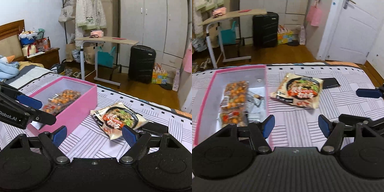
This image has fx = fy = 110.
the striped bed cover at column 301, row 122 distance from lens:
35.8 centimeters.
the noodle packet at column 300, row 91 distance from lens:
37.9 centimeters.
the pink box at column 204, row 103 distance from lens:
26.1 centimeters.
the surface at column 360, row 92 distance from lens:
18.9 centimeters.
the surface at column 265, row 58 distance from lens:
133.7 centimeters.
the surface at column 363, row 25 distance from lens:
100.2 centimeters.
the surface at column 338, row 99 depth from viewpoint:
43.0 centimeters.
